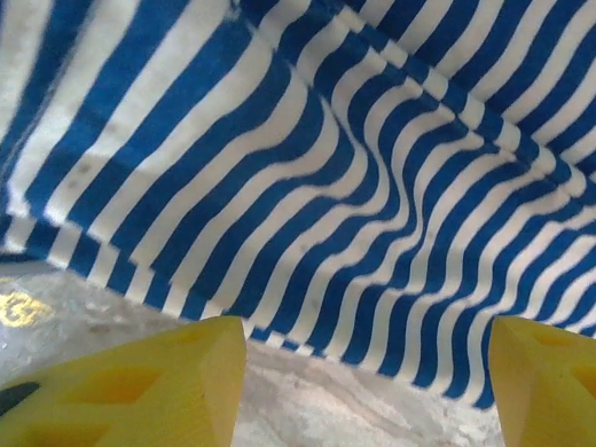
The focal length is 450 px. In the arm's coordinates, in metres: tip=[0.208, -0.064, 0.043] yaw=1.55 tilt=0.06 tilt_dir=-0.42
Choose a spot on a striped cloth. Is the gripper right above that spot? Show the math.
Striped cloth: at (368, 126)
Going straight down, the gripper lands at: (368, 258)
Offset right in the picture ~ 0.000 m
Offset up in the picture ~ 0.037 m
Picture right, in the arm's axes = (cos(yaw), sin(yaw)) = (cos(1.55), sin(1.55)) = (0.021, 1.000)
Picture up, in the arm's axes = (-sin(yaw), cos(yaw)) = (-1.000, 0.021)
Move = offset right * picture right + offset up * picture up = 0.000 * (0.021, 1.000) + 0.037 * (-1.000, 0.021) = (-0.037, 0.001) m
Target = tip + move = (0.208, -0.064) + (-0.037, 0.001) = (0.171, -0.063) m
Distance to move = sqrt((-0.037)**2 + 0.001**2) = 0.037 m
Lined up (within 0.02 m)? 0.037 >= 0.02, so no
